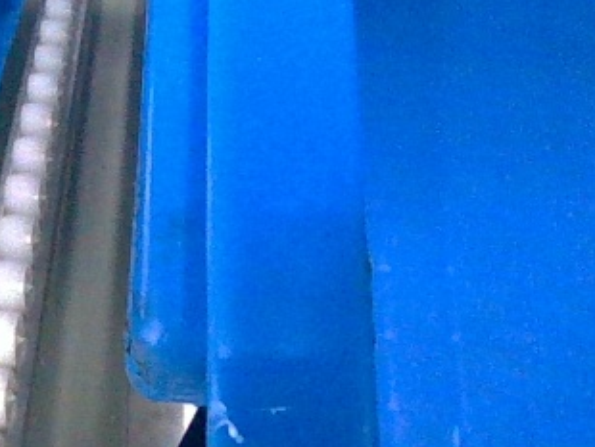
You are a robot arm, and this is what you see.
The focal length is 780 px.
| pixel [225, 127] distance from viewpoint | 7.6 centimetres |
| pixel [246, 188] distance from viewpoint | 7.4 centimetres |
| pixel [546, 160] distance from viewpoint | 27.8 centimetres |
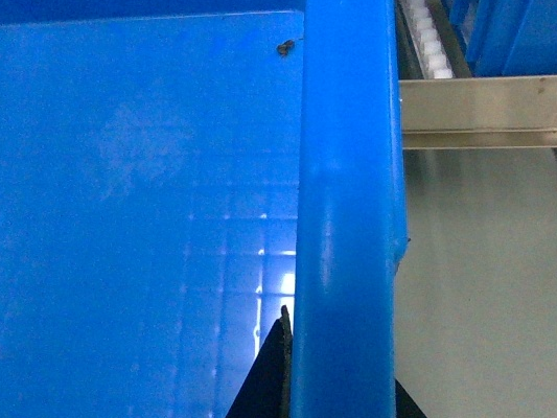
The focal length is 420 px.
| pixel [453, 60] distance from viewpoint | 57.0 centimetres |
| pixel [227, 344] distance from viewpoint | 22.3 centimetres |
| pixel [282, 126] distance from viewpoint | 26.6 centimetres |
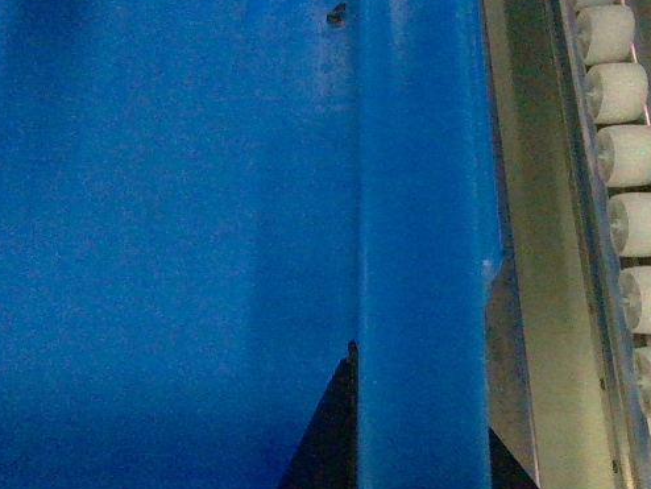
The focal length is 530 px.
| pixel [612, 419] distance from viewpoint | 22.3 centimetres |
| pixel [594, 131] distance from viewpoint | 25.2 centimetres |
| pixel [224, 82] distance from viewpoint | 25.3 centimetres |
